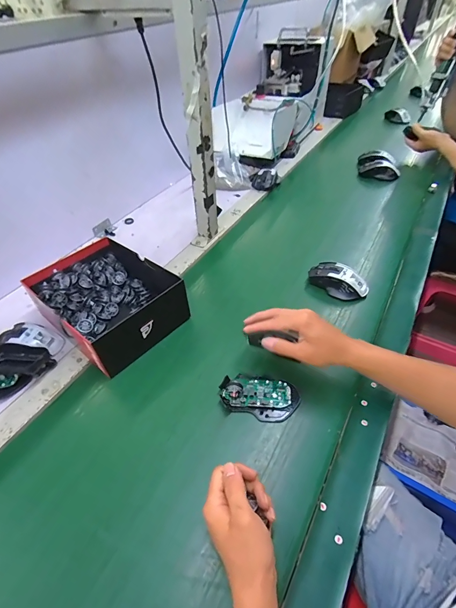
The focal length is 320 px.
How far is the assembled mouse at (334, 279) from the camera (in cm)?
63.4
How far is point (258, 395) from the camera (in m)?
0.46
